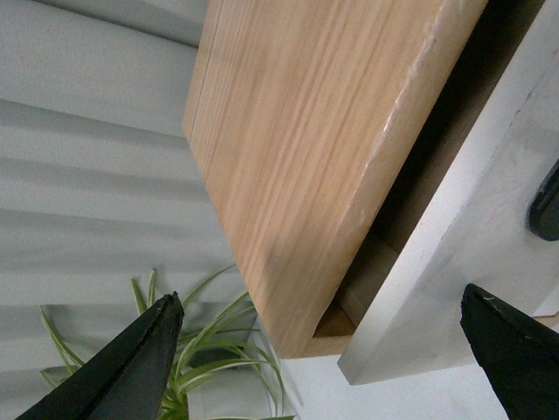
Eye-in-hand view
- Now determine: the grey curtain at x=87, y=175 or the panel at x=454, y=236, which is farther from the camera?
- the grey curtain
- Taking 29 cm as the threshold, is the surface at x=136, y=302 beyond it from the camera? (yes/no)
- yes
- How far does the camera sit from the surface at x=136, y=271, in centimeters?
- 47 cm
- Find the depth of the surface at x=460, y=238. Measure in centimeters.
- 9 cm
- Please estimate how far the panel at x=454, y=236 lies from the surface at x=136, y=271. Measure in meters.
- 0.45 m
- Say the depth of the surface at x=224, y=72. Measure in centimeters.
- 22 cm
